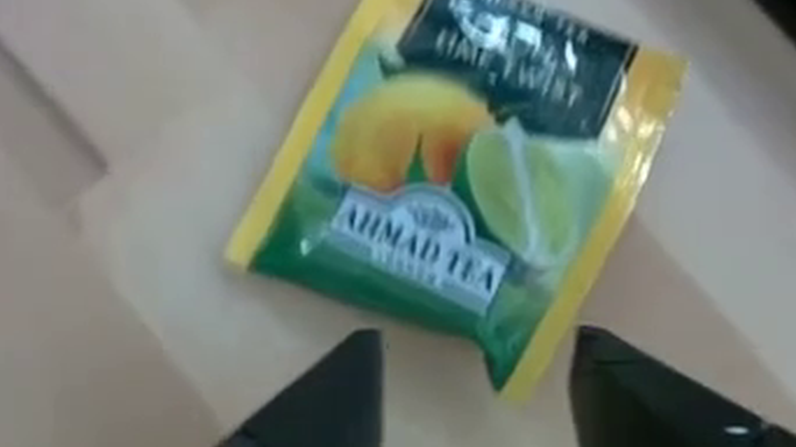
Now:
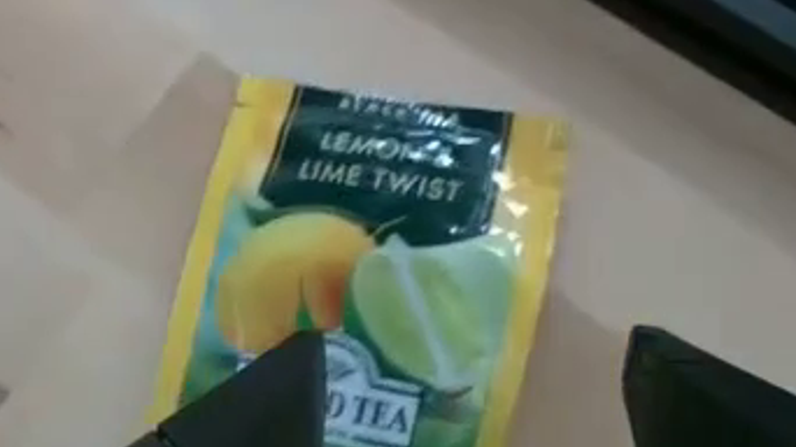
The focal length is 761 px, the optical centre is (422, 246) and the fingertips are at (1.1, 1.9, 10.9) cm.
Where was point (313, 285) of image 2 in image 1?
[430, 143]
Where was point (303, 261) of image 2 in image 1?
[425, 121]
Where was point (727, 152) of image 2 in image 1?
out of view
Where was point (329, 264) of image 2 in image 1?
[448, 129]
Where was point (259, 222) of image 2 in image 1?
[389, 74]
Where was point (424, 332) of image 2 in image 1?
[523, 210]
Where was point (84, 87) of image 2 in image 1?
out of view
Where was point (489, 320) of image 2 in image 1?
[581, 215]
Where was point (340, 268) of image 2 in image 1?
[458, 136]
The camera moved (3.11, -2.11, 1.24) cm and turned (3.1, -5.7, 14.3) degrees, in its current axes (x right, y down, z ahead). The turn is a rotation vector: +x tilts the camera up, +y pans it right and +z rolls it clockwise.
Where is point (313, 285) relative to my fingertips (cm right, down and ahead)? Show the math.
In image 1: (430, 143)
Lens distortion: small
Without the rotation = (430, 143) rotated by (-3.1, 5.7, -14.3) degrees = (484, 176)
Parallax in x = 484 - 313 = 171 px
Pixels from centre = 484 - 422 = 62 px
Depth = (focal length * move right - pixels from centre * move ahead) / parallax = (761 * 3.11 - 62 * 1.24) / 171 = (2366.71 - 76.88) / 171 = 2289.83 / 171 = 13.4 cm
Right of the camera = (x - centre x) * depth / focal length = (313 - 422) * 13.4 / 761 = -1.9 cm
Down from the camera = (y - centre y) * depth / focal length = (285 - 246) * 13.4 / 761 = 0.7 cm
From the fingertips = (right, down, depth) - fingertips = (-1.9, 0.7, 13.4) - (1.1, 1.9, 10.9) = (-3.0, -1.2, 2.5) cm
If I closed now, would that point be between the fingertips? no
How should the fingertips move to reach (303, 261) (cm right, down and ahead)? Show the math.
In image 1: (425, 121)
Lens distortion: small
Without the rotation = (425, 121) rotated by (-3.1, 5.7, -14.3) degrees = (474, 156)
Parallax in x = 474 - 303 = 171 px
Pixels from centre = 474 - 422 = 52 px
Depth = (focal length * move right - pixels from centre * move ahead) / parallax = (761 * 3.11 - 52 * 1.24) / 171 = (2366.71 - 64.48) / 171 = 2302.23 / 171 = 13.5 cm
Right of the camera = (x - centre x) * depth / focal length = (303 - 422) * 13.5 / 761 = -2.1 cm
Down from the camera = (y - centre y) * depth / focal length = (261 - 246) * 13.5 / 761 = 0.3 cm
From the fingertips = (right, down, depth) - fingertips = (-2.1, 0.3, 13.5) - (1.1, 1.9, 10.9) = (-3.2, -1.6, 2.6) cm
If I closed now, would that point be between the fingertips? no
